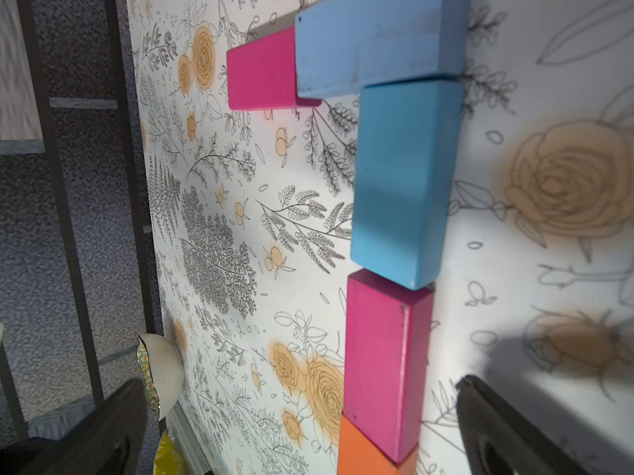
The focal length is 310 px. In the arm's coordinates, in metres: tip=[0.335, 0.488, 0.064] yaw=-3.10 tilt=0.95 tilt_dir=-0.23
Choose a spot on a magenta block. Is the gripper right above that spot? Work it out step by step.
Magenta block: at (385, 361)
Going straight down, the gripper lands at: (378, 348)
Gap right in the picture ≈ 0.004 m
Gap up in the picture ≈ -0.002 m
Picture right, in the arm's axes = (cos(yaw), sin(yaw)) = (cos(-3.10), sin(-3.10)) = (-0.999, -0.042)
Picture up, in the arm's axes = (-sin(yaw), cos(yaw)) = (0.042, -0.999)
Move = gap right × picture right + gap up × picture up = 0.004 × (-0.999, -0.042) + (-0.002) × (0.042, -0.999) = (-0.004, 0.002) m
New position = tip + move = (0.335, 0.488) + (-0.004, 0.002) = (0.331, 0.490) m
Length of the move = √((-0.004)² + 0.002²) = 0.004 m
Lined up (within 0.02 m)? 0.004 < 0.02, so yes
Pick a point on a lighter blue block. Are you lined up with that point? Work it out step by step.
Lighter blue block: at (402, 185)
Going straight down, the gripper lands at: (378, 348)
Gap right in the picture ≈ 0.004 m
Gap up in the picture ≈ 0.058 m
Picture right, in the arm's axes = (cos(yaw), sin(yaw)) = (cos(-3.10), sin(-3.10)) = (-0.999, -0.042)
Picture up, in the arm's axes = (-sin(yaw), cos(yaw)) = (0.042, -0.999)
Move = gap right × picture right + gap up × picture up = 0.004 × (-0.999, -0.042) + 0.058 × (0.042, -0.999) = (-0.002, -0.058) m
New position = tip + move = (0.335, 0.488) + (-0.002, -0.058) = (0.333, 0.430) m
Length of the move = √((-0.002)² + (-0.058)²) = 0.058 m
Lined up (within 0.02 m)? 0.058 ≥ 0.02, so no
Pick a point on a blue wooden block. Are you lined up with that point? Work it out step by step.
Blue wooden block: at (380, 44)
Going straight down, the gripper lands at: (378, 348)
Gap right in the picture ≈ -0.006 m
Gap up in the picture ≈ 0.096 m
Picture right, in the arm's axes = (cos(yaw), sin(yaw)) = (cos(-3.10), sin(-3.10)) = (-0.999, -0.042)
Picture up, in the arm's axes = (-sin(yaw), cos(yaw)) = (0.042, -0.999)
Move = gap right × picture right + gap up × picture up = -0.006 × (-0.999, -0.042) + 0.096 × (0.042, -0.999) = (0.010, -0.096) m
New position = tip + move = (0.335, 0.488) + (0.010, -0.096) = (0.345, 0.392) m
Length of the move = √(0.010² + (-0.096)²) = 0.097 m
Lined up (within 0.02 m)? 0.097 ≥ 0.02, so no
